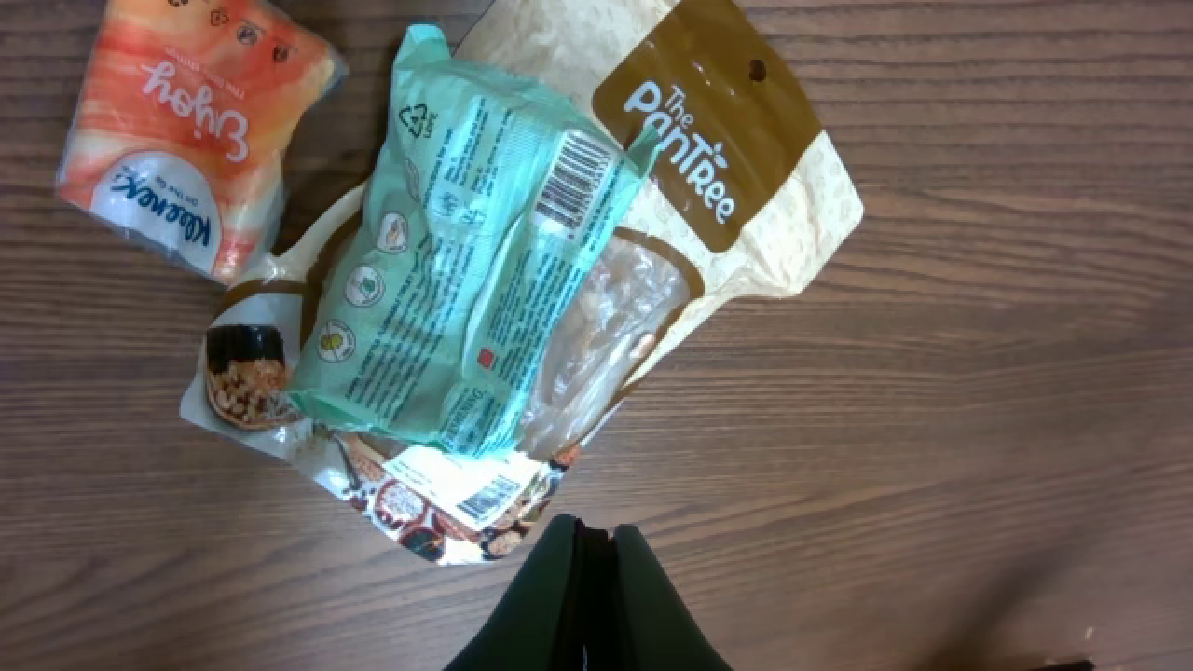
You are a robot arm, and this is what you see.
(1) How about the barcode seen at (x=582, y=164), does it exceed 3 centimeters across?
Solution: no
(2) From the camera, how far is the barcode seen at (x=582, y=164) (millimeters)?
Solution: 169
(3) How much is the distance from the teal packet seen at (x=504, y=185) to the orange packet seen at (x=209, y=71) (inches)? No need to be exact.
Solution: 3
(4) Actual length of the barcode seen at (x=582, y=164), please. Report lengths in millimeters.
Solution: 24
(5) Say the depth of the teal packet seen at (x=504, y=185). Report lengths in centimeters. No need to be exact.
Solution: 17
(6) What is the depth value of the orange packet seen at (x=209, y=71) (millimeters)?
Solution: 152
